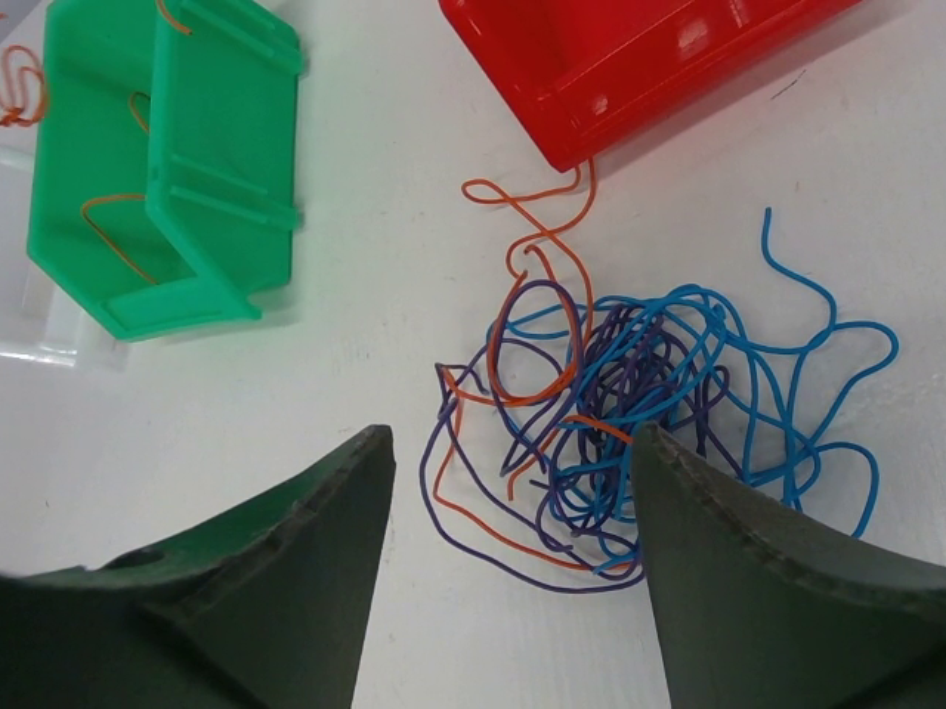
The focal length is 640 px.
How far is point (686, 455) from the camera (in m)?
0.117
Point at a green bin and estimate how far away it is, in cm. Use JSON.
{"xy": [206, 80], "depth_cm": 29.6}
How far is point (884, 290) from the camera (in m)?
0.199
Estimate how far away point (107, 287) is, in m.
0.352
